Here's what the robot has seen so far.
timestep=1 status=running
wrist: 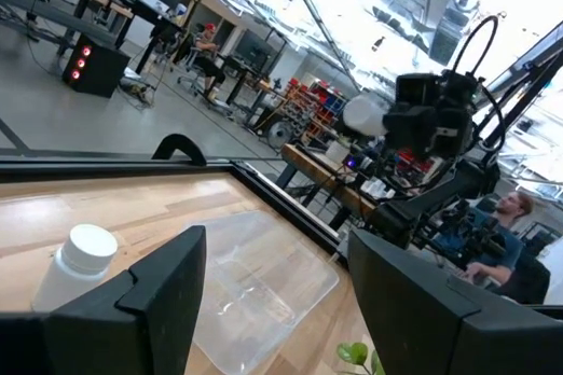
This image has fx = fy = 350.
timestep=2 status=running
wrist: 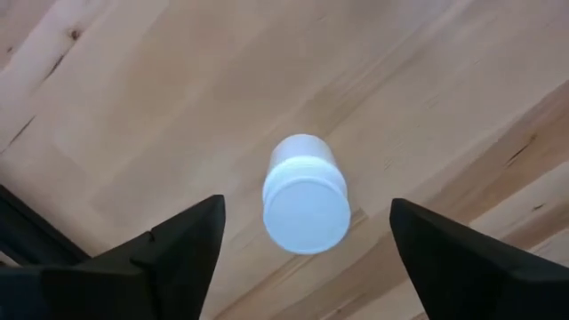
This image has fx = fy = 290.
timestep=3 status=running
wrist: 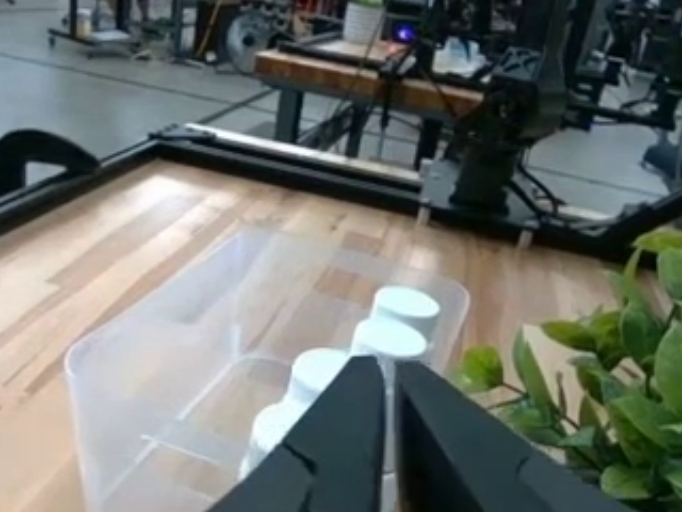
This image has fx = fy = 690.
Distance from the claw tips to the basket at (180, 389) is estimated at 289 millimeters.
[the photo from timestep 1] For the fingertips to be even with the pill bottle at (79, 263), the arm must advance 118 millimeters.
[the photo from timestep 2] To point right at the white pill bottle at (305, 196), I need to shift 3 millimeters to the left and 3 millimeters up.
